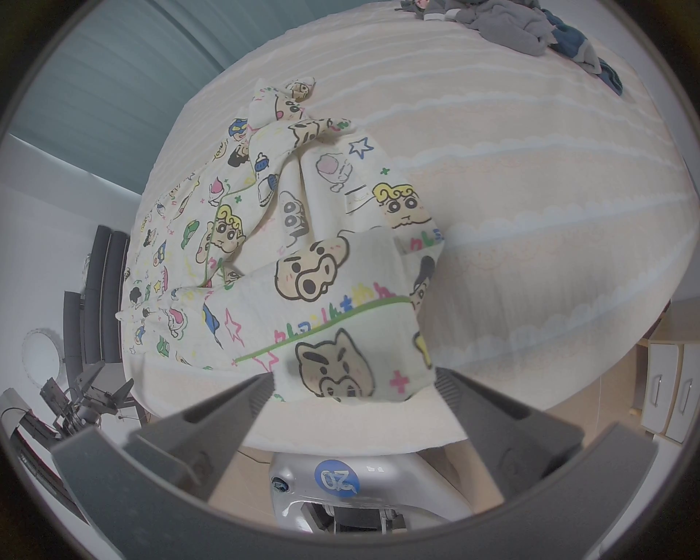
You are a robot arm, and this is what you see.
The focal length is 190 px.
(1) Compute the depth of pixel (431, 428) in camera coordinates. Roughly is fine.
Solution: approximately 11 cm
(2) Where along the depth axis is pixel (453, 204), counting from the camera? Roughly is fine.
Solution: approximately 12 cm
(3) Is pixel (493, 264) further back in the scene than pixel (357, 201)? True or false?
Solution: false
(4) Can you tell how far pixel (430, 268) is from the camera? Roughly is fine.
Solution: approximately 12 cm
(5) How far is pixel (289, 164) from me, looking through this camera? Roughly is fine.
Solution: approximately 15 cm
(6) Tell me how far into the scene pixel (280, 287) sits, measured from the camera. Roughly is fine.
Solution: approximately 11 cm
